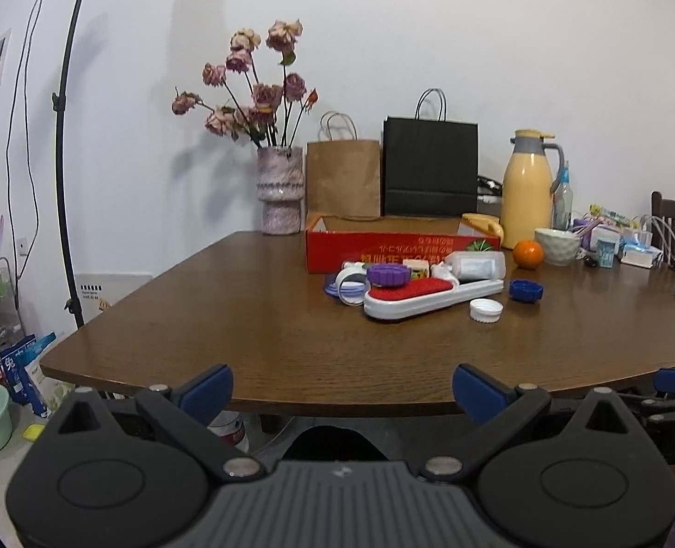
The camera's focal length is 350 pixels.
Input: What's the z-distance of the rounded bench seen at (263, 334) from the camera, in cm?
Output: 36.1 centimetres.
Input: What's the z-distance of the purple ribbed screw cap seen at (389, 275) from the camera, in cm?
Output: 40.0 centimetres.
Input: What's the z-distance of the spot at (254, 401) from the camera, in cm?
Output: 25.2 centimetres.
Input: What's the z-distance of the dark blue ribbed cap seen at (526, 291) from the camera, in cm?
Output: 43.5 centimetres.
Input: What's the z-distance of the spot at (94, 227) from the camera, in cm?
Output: 106.8 centimetres.
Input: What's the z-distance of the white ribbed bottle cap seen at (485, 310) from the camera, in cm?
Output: 38.0 centimetres.
